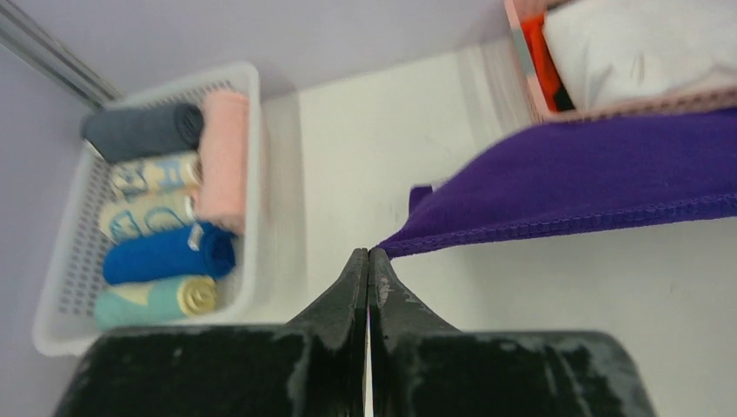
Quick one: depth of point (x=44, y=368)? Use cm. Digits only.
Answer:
40.6
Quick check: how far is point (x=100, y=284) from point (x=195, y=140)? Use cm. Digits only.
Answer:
21.4
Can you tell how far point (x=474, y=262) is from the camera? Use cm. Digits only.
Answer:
42.6
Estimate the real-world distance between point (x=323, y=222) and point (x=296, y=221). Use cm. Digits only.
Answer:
3.9
